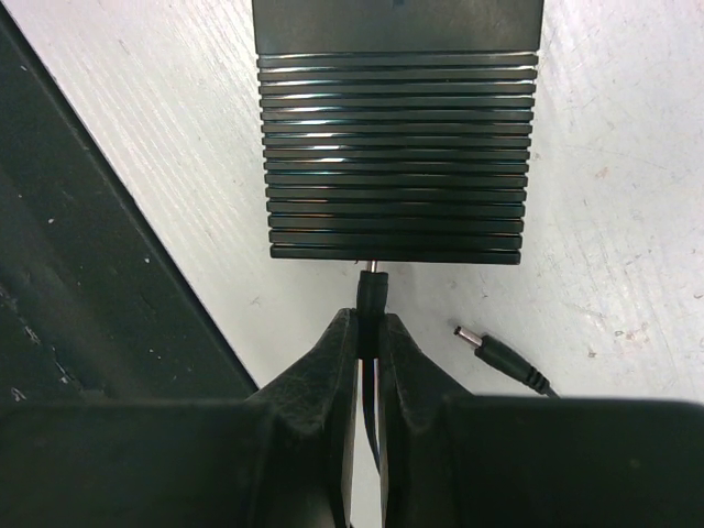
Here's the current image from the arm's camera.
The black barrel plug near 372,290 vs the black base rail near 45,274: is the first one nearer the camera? yes
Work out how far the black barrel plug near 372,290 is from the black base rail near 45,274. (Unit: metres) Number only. 0.120
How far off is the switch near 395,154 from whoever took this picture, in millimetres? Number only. 112
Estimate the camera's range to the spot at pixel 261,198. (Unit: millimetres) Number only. 152
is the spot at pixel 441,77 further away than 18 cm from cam no
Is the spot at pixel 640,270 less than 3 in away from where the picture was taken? no
